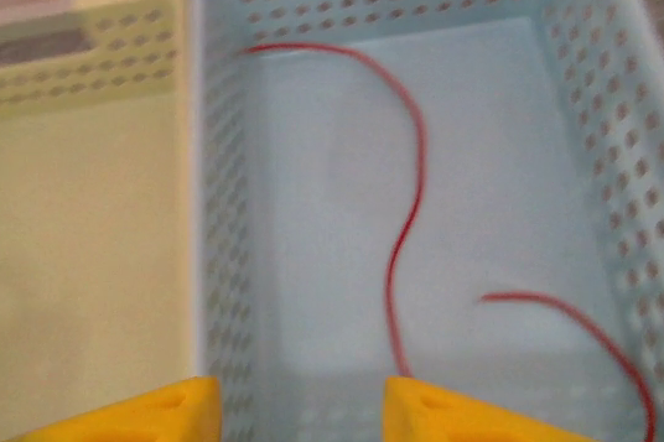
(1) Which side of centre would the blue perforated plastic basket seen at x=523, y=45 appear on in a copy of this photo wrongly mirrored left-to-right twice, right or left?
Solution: right
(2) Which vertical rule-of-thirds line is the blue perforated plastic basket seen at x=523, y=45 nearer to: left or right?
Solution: right
